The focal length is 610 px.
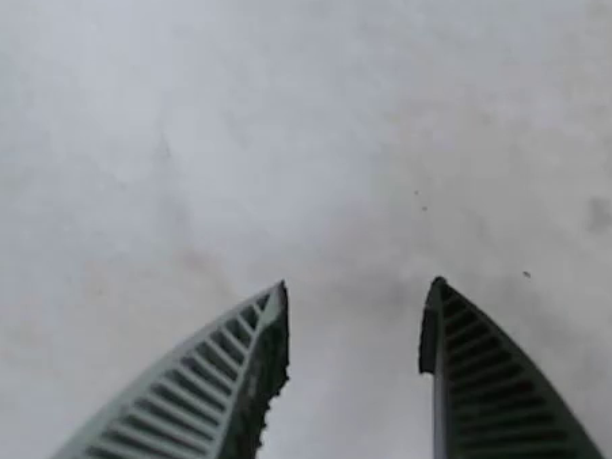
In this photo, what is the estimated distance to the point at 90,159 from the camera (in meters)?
0.150

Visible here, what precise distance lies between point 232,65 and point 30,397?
9.4 centimetres

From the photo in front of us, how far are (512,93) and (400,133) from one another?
26 mm

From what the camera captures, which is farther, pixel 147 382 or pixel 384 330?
pixel 384 330

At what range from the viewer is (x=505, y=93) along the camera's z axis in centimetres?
13.6

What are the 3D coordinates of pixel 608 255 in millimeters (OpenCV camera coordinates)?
(67, 6, 135)

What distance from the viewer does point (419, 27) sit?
137 mm

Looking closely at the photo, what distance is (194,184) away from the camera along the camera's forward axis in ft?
0.480

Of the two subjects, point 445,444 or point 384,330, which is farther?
point 384,330

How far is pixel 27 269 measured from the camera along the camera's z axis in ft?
0.503

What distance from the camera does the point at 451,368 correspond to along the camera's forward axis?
10.1 centimetres

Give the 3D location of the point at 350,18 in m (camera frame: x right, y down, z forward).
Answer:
(0.010, -0.049, 0.139)

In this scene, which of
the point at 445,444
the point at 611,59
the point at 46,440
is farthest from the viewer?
the point at 46,440

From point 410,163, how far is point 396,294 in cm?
3.0

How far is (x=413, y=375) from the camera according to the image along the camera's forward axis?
0.465 feet

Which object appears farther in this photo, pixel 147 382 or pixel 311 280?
pixel 311 280

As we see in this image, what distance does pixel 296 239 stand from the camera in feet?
0.472

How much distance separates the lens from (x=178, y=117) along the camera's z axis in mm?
146

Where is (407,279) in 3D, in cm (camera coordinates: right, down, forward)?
(2.3, 1.1, 14.1)

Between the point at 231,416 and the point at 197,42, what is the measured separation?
0.090 meters

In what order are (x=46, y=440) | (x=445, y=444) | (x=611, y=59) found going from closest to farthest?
(x=445, y=444), (x=611, y=59), (x=46, y=440)

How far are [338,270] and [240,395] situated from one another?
5.2 cm

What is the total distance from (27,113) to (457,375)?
0.118 metres
